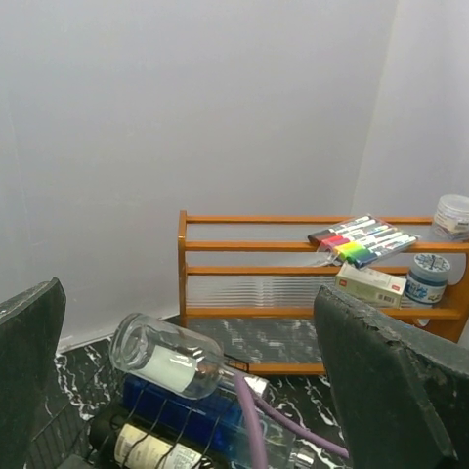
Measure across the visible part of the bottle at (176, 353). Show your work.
True size ≈ 9.1 cm
Opposite edges: (163, 387), (187, 329)
Apparent size = √((187 − 163)² + (387 − 329)²) = 63 px
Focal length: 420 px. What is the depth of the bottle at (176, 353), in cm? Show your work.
Distance from the camera = focal length × true size / apparent size = 420 × 9.1 / 63 = 60.7 cm
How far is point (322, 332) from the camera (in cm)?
13.7
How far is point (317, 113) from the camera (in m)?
0.914
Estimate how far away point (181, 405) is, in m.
0.627
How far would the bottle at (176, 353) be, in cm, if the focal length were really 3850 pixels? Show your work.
Distance from the camera = focal length × true size / apparent size = 3850 × 9.1 / 63 = 556.1 cm
